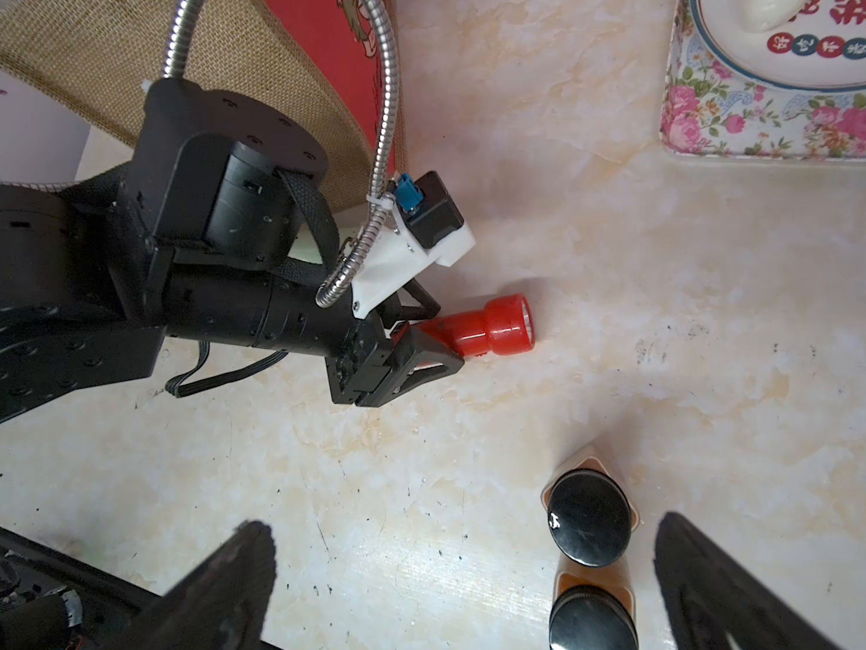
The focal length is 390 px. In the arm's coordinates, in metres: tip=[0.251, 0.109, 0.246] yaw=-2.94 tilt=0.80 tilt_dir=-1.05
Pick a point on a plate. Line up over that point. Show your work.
Plate: at (734, 44)
Where the gripper would land: (558, 472)
Offset right in the picture: about 0.164 m
Offset up in the picture: about 0.315 m
Picture right, in the arm's axes = (cos(yaw), sin(yaw)) = (cos(-2.94), sin(-2.94)) = (-0.980, -0.200)
Picture up, in the arm's axes = (-sin(yaw), cos(yaw)) = (0.200, -0.980)
Move = offset right * picture right + offset up * picture up = 0.164 * (-0.980, -0.200) + 0.315 * (0.200, -0.980) = (-0.098, -0.341) m
Target = tip + move = (0.251, 0.109) + (-0.098, -0.341) = (0.153, -0.232) m
Length of the move = sqrt((-0.098)^2 + (-0.341)^2) = 0.355 m
Lined up to begin with (within 0.02 m)? 0.355 >= 0.02, so no
